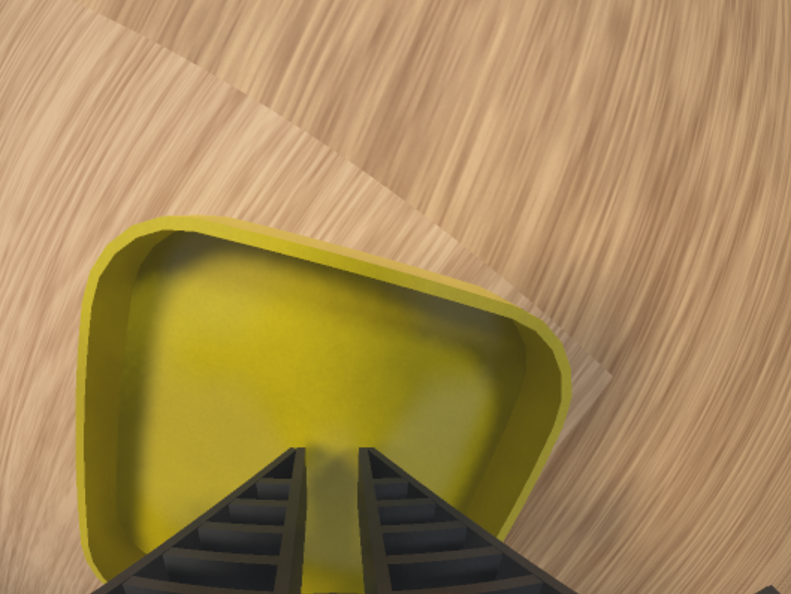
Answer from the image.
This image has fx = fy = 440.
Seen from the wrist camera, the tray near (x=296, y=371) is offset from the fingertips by 0.3 inches left.
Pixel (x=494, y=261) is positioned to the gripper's right.
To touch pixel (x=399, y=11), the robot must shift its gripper 0.6 inches right, 4.1 inches up and 0.3 inches forward.
